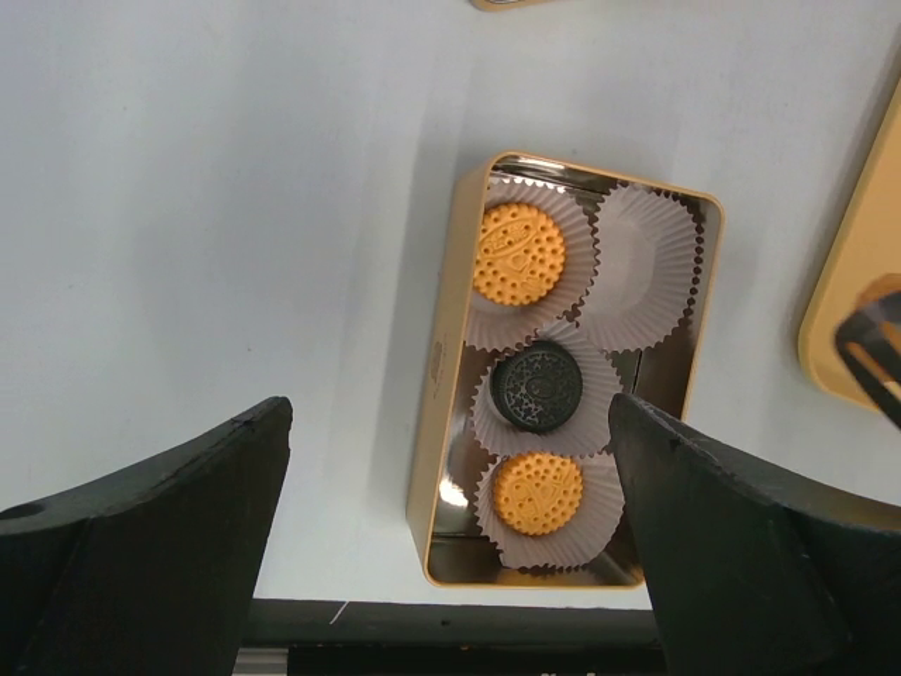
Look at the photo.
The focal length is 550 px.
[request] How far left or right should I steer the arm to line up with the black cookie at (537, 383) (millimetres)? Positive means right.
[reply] 42
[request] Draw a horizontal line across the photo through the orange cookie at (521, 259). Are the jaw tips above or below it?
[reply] below
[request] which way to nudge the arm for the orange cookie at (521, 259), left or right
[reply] right
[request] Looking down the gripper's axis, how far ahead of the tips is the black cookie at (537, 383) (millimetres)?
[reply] 75
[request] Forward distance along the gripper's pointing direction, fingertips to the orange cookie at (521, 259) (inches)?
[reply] 4.4
